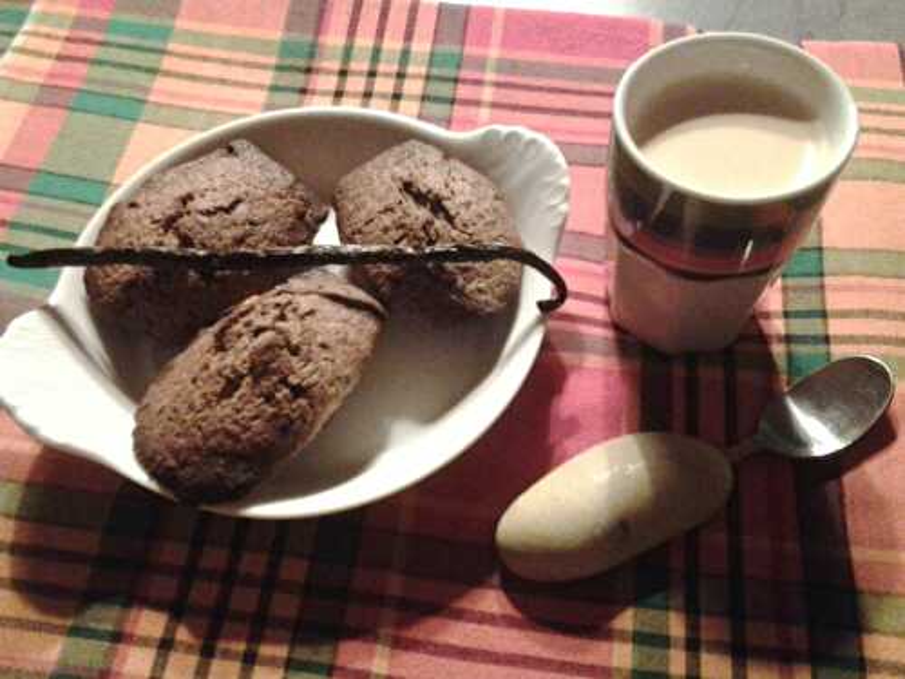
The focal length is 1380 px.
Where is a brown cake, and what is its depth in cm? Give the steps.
Location: (256, 386)
Edge pixels: (154, 477), (364, 292)
Span in pixels = sqrt((364 - 154)**2 + (477 - 292)**2) = 280 px
True span ~ 7.7 cm
Distance from the camera = focal length * true span / span in pixels = 1380 * 7.7 / 280 = 38.0 cm
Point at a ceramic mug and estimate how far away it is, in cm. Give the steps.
Location: (699, 225)
Edge pixels: (656, 344), (768, 40)
Span in pixels = sqrt((768 - 656)**2 + (344 - 40)**2) = 324 px
True span ~ 8.9 cm
Distance from the camera = focal length * true span / span in pixels = 1380 * 8.9 / 324 = 37.9 cm
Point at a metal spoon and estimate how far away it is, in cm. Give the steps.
Location: (674, 477)
Edge pixels: (500, 556), (891, 379)
Span in pixels = sqrt((891 - 500)**2 + (556 - 379)**2) = 429 px
True span ~ 12.2 cm
Distance from the camera = focal length * true span / span in pixels = 1380 * 12.2 / 429 = 39.2 cm
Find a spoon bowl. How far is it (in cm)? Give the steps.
Location: (828, 410)
Edge pixels: (755, 446), (891, 373)
Span in pixels = sqrt((891 - 755)**2 + (446 - 373)**2) = 154 px
True span ~ 4.6 cm
Distance from the camera = focal length * true span / span in pixels = 1380 * 4.6 / 154 = 41.2 cm
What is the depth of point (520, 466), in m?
0.41
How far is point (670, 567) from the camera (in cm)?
39.9
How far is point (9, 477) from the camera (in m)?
0.42
